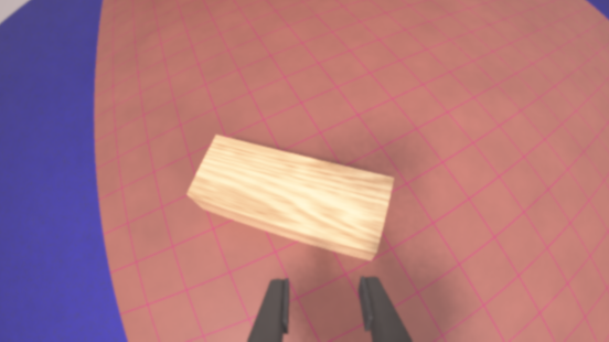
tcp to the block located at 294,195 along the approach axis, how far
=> Looks like 3.6 inches.
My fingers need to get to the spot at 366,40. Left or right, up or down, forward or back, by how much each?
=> That's 2.5 inches to the right, 3.0 inches up and 10.2 inches forward.
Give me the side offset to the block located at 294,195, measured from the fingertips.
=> Around 0.6 inches to the left.
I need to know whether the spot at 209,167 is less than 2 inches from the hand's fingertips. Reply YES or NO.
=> NO
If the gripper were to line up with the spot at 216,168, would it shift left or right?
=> The spot at 216,168? left.
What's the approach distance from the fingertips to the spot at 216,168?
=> The spot at 216,168 is 4.5 inches ahead.
